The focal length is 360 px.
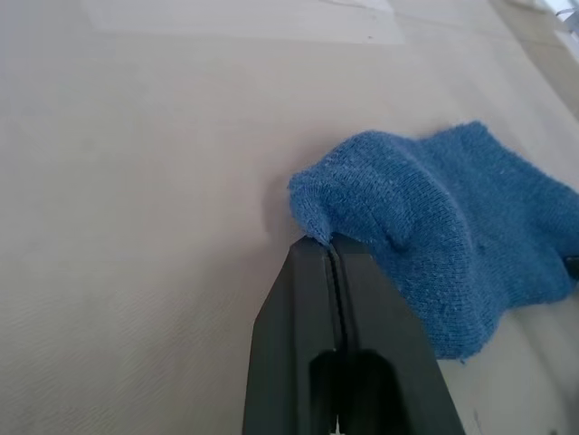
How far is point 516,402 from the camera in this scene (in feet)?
0.38

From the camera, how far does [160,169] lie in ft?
0.33

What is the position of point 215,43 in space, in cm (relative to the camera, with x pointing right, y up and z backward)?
(-2.9, 6.9, -13.7)

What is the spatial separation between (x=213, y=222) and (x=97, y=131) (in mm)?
41

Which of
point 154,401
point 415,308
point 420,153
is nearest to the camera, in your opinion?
point 154,401

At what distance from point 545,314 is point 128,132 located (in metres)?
0.18

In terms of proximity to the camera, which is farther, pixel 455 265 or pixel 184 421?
pixel 455 265

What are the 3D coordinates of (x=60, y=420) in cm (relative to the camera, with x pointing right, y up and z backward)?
(-4.4, -3.8, -6.6)

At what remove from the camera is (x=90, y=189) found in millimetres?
89

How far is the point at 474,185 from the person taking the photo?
15.2 centimetres

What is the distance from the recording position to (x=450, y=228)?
0.335 ft

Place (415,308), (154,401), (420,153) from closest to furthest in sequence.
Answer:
(154,401) → (415,308) → (420,153)

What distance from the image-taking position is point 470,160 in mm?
159

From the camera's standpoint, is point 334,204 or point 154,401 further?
point 334,204

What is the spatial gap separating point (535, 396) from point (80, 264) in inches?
5.94

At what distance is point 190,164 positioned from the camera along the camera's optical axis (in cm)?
10.5

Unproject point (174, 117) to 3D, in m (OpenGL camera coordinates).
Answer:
(-0.037, 0.032, -0.111)

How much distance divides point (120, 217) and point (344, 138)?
9.0 cm

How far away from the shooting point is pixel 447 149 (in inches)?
6.19

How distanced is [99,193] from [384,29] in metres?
0.20

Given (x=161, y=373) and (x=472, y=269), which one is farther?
(x=472, y=269)

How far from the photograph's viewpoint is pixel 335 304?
0.07 metres
